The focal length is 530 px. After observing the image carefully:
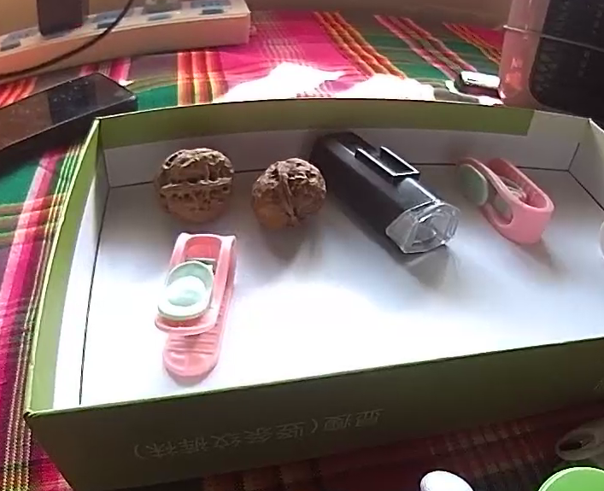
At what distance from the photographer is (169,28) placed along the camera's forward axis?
37.7 centimetres

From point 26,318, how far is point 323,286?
10.7 cm

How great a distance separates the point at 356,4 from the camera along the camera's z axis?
54.0cm

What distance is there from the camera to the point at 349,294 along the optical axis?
0.178 metres

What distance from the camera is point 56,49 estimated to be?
360 millimetres

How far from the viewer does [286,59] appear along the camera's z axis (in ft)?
1.220

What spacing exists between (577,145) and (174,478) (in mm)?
250

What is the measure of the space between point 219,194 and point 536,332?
127mm

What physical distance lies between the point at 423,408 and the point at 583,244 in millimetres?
138

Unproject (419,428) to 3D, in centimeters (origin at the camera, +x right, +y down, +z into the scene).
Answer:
(3.0, 4.7, 12.7)

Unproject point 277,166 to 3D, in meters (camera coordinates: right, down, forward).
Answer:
(-0.010, -0.030, 0.196)

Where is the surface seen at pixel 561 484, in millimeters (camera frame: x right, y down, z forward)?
(55, 50, 94)

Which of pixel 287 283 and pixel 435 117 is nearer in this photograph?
pixel 287 283

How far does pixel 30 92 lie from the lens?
1.119 feet

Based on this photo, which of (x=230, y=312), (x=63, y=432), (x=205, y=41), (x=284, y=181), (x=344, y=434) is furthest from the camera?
(x=205, y=41)

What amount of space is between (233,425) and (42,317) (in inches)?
2.14

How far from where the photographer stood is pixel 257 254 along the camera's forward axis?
191 mm

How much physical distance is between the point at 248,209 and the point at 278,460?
11.2cm

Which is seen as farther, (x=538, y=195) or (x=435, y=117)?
(x=435, y=117)

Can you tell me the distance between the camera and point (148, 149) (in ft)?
0.717

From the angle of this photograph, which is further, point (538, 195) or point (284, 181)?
point (538, 195)

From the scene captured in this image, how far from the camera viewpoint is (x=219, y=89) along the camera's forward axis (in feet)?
1.026

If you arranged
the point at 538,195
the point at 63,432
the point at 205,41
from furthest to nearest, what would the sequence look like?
the point at 205,41 → the point at 538,195 → the point at 63,432
